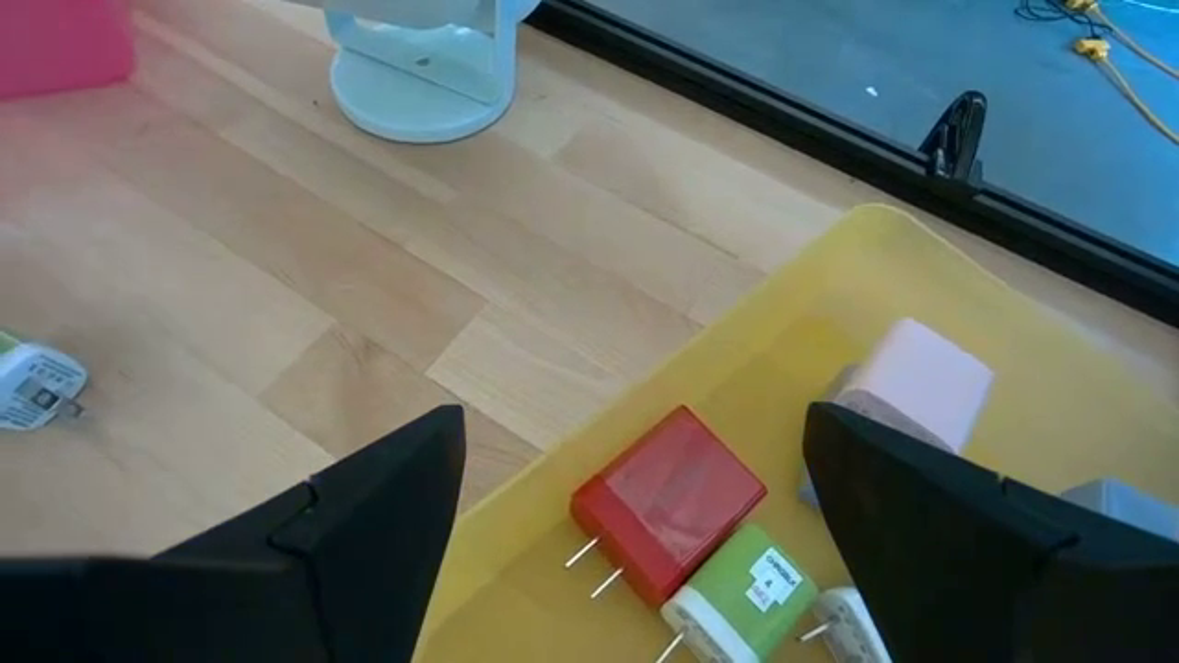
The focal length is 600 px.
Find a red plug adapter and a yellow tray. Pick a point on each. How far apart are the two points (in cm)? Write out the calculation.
Red plug adapter: pixel (660, 507), depth ~ 20.4 cm
Yellow tray: pixel (1074, 424), depth ~ 27.3 cm
Difference in the image plane ~ 20.1 cm
Depth difference = 27.3 - 20.4 = 6.9 cm
Total distance = sqrt(difference in the image plane**2 + depth difference**2) = sqrt(20.1**2 + 6.9**2) = 21.3 cm
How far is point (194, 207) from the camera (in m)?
0.288
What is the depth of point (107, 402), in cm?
23.3
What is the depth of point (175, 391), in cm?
23.8
